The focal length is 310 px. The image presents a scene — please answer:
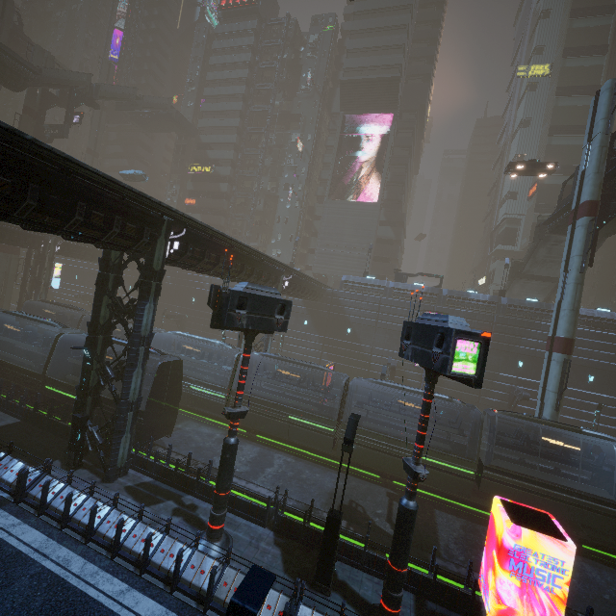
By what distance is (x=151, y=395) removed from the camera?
16.8 m

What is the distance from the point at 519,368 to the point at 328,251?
30.5m

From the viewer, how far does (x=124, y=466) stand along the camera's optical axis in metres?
14.1

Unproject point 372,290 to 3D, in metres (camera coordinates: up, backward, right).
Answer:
(2.17, -37.50, 7.91)

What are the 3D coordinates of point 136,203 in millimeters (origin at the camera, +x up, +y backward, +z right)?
(3992, -11773, -6567)

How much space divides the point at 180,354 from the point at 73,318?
1372cm

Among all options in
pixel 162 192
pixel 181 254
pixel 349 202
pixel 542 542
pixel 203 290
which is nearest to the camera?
pixel 181 254

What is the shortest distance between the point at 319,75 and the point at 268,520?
65218 mm

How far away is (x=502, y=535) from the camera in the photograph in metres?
16.6

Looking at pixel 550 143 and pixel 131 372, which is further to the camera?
pixel 550 143

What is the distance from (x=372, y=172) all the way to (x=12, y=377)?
68.3 m

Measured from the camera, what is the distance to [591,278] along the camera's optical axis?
57.8 metres

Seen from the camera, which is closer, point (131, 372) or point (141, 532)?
point (141, 532)

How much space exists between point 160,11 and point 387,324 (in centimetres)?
8237

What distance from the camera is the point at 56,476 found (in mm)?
12234

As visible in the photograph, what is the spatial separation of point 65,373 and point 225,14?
231 ft

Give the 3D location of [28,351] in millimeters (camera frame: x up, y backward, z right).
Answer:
(-3195, -22469, -20397)

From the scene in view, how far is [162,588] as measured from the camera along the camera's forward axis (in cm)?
928

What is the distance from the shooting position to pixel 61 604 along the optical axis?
8.37 meters

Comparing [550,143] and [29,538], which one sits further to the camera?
[550,143]

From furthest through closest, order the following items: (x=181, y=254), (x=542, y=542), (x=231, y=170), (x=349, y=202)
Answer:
(x=231, y=170)
(x=349, y=202)
(x=542, y=542)
(x=181, y=254)

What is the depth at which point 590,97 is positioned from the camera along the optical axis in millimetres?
45594

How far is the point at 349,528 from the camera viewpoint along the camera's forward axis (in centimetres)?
1392
